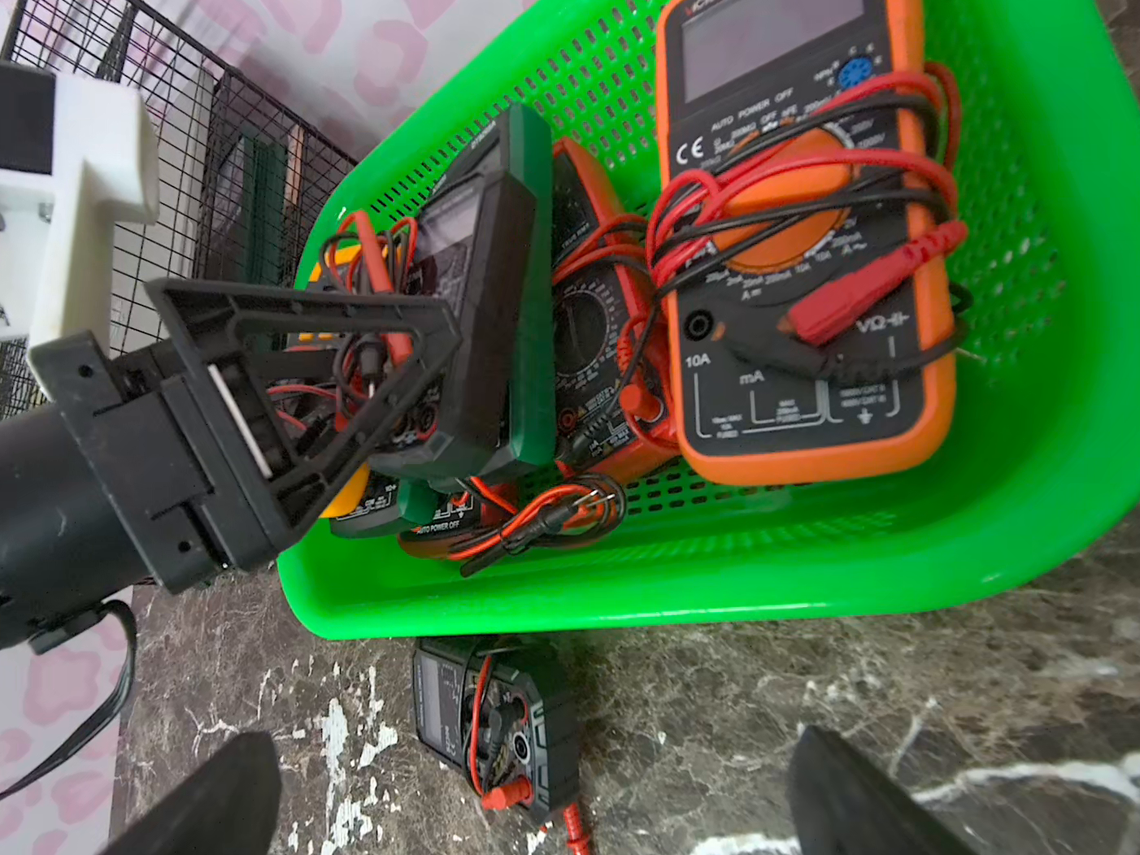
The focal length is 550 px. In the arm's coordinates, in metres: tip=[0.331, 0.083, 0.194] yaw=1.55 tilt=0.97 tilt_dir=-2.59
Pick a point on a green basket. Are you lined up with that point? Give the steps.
Green basket: at (687, 610)
Going straight down, the gripper lands at: (801, 690)
Offset right in the image ≈ -0.006 m
Offset up in the image ≈ 0.027 m
Image right, in the arm's axes = (cos(yaw), sin(yaw)) = (cos(1.55), sin(1.55)) = (0.021, 1.000)
Image up, in the arm's axes = (-sin(yaw), cos(yaw)) = (-1.000, 0.021)
Move = offset right * image right + offset up * image up = -0.006 * (0.021, 1.000) + 0.027 * (-1.000, 0.021) = (-0.027, -0.005) m
Goal = tip + move = (0.331, 0.083) + (-0.027, -0.005) = (0.304, 0.078) m
Distance to move = sqrt((-0.027)^2 + (-0.005)^2) = 0.027 m
Lined up (within 0.02 m)? 0.027 >= 0.02, so no
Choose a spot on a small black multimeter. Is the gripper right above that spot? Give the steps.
Small black multimeter: at (501, 726)
Going straight down, the gripper lands at: (801, 690)
Offset right in the image ≈ -0.112 m
Offset up in the image ≈ -0.017 m
Image right, in the arm's axes = (cos(yaw), sin(yaw)) = (cos(1.55), sin(1.55)) = (0.021, 1.000)
Image up, in the arm's axes = (-sin(yaw), cos(yaw)) = (-1.000, 0.021)
Move = offset right * image right + offset up * image up = -0.112 * (0.021, 1.000) + (-0.017) * (-1.000, 0.021) = (0.015, -0.112) m
Goal = tip + move = (0.331, 0.083) + (0.015, -0.112) = (0.346, -0.029) m
Distance to move = sqrt(0.015^2 + (-0.112)^2) = 0.113 m
Lined up (within 0.02 m)? 0.113 >= 0.02, so no
